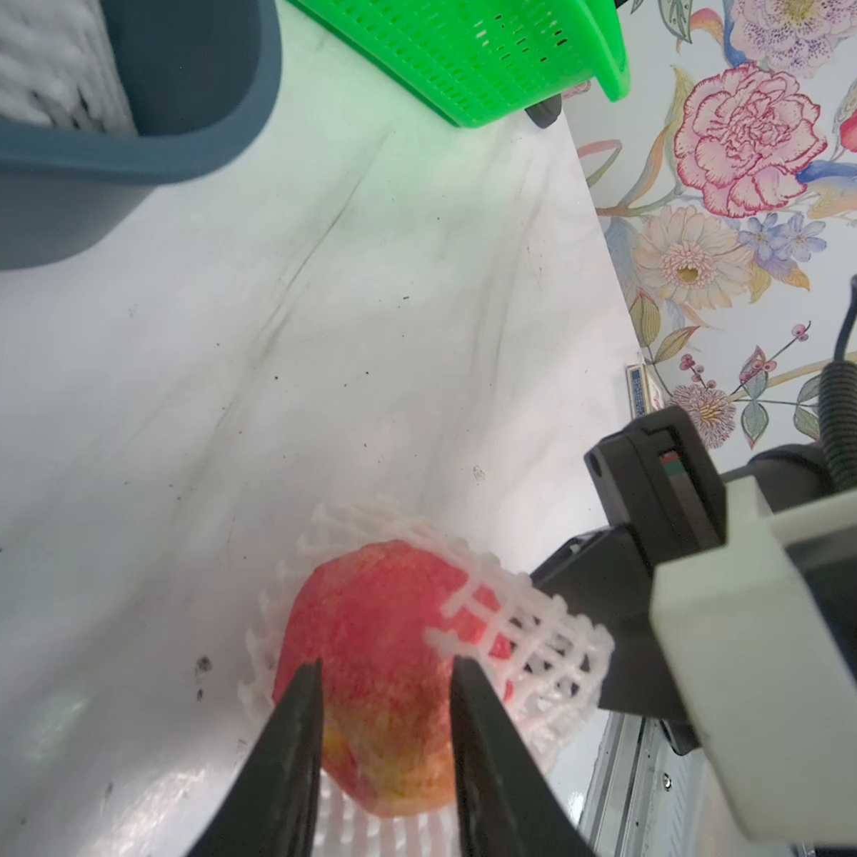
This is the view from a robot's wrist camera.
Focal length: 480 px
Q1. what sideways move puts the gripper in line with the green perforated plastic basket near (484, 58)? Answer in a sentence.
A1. I'd say 4.9 centimeters to the right.

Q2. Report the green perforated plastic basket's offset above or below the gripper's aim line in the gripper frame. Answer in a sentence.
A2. It's 13.1 centimeters up.

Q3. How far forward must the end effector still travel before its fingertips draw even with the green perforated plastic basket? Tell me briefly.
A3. 23.8 centimeters from the fingertips.

